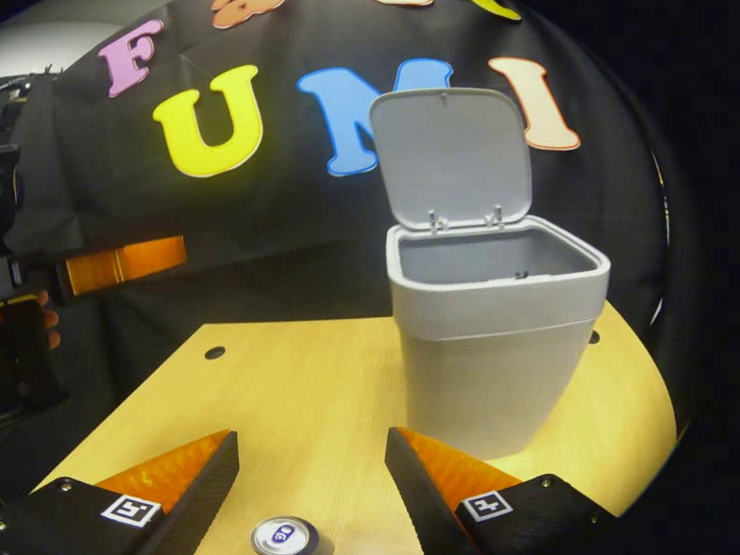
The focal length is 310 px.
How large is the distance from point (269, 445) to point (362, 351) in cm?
26.5

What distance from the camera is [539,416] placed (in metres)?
0.272

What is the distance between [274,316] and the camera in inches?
30.33

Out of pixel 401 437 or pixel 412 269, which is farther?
pixel 412 269

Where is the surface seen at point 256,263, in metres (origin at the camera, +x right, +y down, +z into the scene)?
(-0.279, -0.043, 0.713)

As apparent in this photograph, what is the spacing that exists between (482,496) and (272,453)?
1.223ft

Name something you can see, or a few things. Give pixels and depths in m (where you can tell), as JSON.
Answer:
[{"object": "white desktop bin", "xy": [490, 340], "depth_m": 0.216}, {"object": "pop can", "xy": [282, 538]}, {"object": "wooden table", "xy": [303, 386], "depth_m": 0.470}]

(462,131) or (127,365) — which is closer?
(462,131)

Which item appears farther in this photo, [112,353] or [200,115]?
[112,353]

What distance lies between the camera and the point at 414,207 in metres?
0.355

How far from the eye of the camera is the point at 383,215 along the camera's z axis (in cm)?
65.2

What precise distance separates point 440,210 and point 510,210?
9.2cm

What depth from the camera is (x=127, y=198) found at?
64.6cm

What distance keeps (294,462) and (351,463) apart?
0.256 feet

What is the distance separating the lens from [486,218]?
352 mm

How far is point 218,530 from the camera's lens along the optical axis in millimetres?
200

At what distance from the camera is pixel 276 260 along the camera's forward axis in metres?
0.708

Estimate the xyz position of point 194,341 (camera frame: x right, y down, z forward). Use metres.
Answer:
(-0.418, 0.169, 0.625)
